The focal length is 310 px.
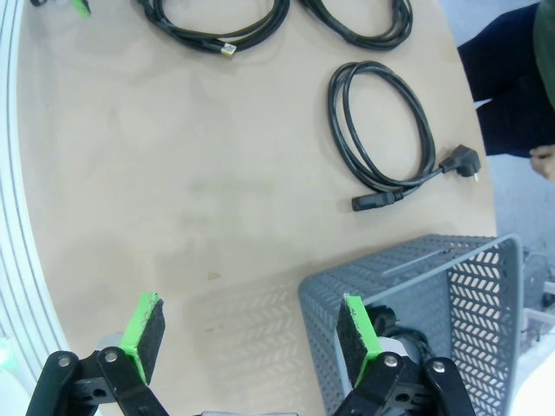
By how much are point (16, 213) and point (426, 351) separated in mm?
528

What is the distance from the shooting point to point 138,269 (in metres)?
0.30

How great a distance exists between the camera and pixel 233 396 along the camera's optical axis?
32.2 centimetres

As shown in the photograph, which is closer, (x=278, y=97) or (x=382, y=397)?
(x=382, y=397)

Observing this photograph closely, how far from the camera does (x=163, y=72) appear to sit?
0.29m

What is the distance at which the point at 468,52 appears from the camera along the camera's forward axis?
0.64m

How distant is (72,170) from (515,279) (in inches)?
18.85

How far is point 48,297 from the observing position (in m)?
0.27

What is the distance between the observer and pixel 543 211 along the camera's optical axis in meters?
1.61

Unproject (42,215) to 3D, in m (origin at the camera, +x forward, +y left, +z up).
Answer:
(0.271, 0.251, -0.001)

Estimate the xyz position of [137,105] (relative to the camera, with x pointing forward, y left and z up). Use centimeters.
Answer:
(29.0, 14.4, 11.2)

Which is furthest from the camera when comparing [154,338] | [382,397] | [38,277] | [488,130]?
[488,130]

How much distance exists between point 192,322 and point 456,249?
0.908 ft

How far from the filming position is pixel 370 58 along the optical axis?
1.127 ft

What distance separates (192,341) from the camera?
311 millimetres

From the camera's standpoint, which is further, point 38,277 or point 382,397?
point 38,277

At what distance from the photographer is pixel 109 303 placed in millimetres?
291

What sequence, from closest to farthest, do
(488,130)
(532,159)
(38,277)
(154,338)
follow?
1. (154,338)
2. (38,277)
3. (532,159)
4. (488,130)

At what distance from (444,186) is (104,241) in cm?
40.8

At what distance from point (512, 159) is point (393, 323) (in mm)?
1823

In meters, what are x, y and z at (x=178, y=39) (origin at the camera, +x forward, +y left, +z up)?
(0.284, 0.104, 0.183)

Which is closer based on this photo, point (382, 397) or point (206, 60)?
point (382, 397)

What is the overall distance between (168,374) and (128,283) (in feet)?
0.37
